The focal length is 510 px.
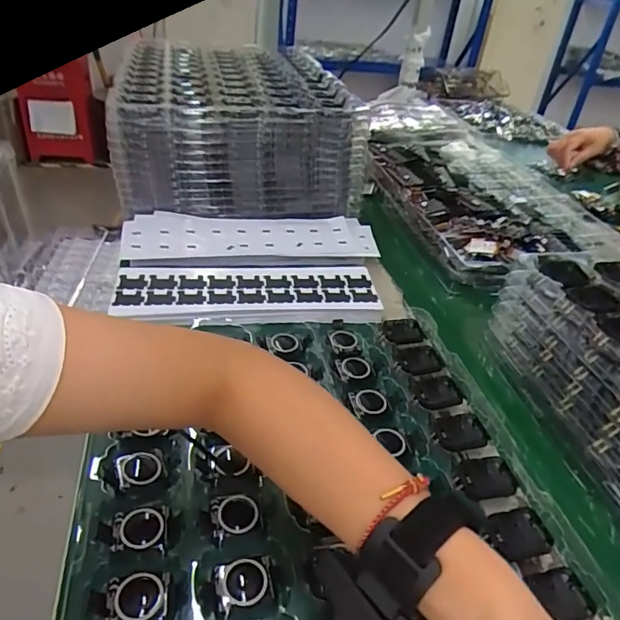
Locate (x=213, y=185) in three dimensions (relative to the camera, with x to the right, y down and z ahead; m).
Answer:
(-0.130, -0.168, 0.680)

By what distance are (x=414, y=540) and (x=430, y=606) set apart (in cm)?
2.9

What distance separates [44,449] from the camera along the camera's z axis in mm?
1201

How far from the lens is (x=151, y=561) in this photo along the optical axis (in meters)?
0.325

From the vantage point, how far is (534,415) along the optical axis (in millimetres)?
496

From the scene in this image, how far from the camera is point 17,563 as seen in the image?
3.711ft

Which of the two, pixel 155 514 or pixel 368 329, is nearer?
pixel 155 514

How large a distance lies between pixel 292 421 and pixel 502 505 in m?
0.198

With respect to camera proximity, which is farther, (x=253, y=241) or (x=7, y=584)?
(x=7, y=584)

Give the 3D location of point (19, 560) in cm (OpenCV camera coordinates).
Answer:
(-64.8, 55.8, 113.4)

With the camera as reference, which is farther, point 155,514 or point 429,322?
point 429,322

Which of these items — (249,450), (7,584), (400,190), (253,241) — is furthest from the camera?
(7,584)

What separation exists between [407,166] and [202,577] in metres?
0.761

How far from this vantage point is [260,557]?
33.6 cm

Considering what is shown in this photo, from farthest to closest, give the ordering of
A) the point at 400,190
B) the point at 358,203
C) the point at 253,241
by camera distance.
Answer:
1. the point at 400,190
2. the point at 358,203
3. the point at 253,241

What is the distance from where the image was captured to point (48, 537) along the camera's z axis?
3.816 feet

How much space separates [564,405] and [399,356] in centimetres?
15.5

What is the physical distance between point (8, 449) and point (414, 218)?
1.089 meters

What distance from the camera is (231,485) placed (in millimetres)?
377

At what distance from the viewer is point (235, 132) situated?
2.117ft

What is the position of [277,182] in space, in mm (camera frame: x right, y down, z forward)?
(-45, -178, 706)

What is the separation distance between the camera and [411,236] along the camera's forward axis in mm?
836

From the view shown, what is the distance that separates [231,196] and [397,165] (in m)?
0.371
